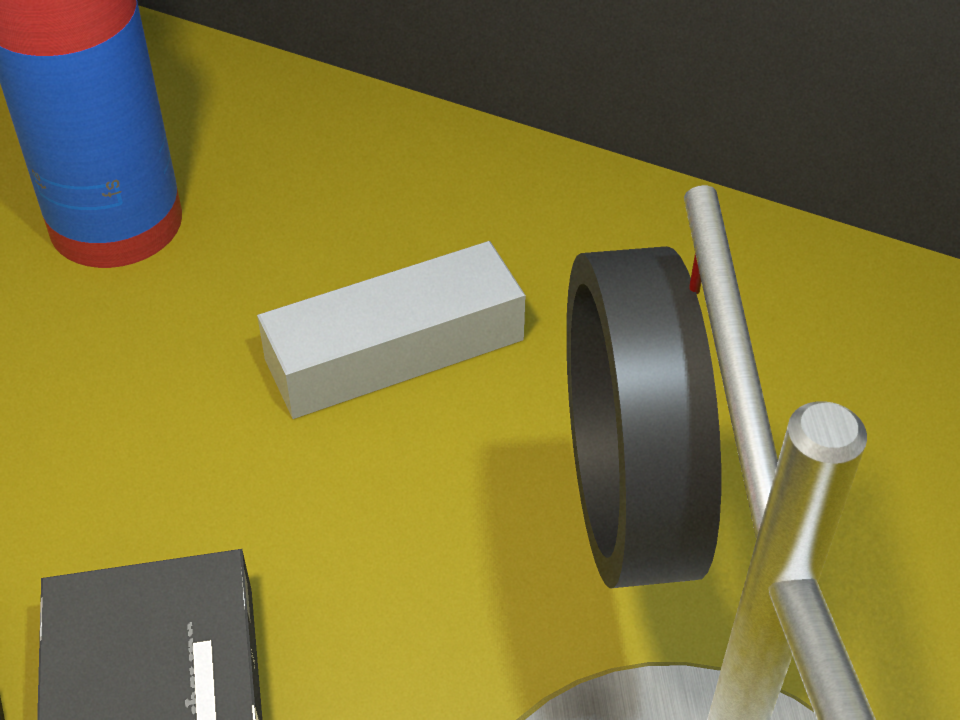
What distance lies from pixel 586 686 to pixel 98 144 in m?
0.283

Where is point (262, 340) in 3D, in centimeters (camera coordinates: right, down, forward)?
(-8.6, -0.8, 56.1)

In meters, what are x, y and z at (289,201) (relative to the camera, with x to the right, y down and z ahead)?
(-0.085, -0.071, 0.634)

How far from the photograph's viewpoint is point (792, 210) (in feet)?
2.072

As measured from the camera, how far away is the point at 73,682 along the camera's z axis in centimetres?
44.9

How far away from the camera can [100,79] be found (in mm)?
537

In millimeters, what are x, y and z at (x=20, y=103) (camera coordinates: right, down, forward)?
(-177, -99, 545)

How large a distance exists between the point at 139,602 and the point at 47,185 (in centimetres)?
19.7

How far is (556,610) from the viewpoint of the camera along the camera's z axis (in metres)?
0.498

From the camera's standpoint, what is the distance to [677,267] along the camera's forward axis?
368mm

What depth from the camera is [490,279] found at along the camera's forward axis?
22.19 inches

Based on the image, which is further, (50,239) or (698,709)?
(50,239)

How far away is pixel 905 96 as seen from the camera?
567 millimetres

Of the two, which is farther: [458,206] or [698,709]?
[458,206]

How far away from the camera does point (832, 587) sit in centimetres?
50.5

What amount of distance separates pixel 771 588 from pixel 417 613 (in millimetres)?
229

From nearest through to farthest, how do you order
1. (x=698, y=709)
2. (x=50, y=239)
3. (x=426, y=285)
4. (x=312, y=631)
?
(x=698, y=709) < (x=312, y=631) < (x=426, y=285) < (x=50, y=239)

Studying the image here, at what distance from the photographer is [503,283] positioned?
56.2 centimetres

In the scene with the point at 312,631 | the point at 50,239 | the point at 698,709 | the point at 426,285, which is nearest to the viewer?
the point at 698,709

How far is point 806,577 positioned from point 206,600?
24.4 cm

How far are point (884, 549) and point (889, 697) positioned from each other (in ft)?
0.196

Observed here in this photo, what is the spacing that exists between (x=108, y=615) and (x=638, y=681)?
0.176 m
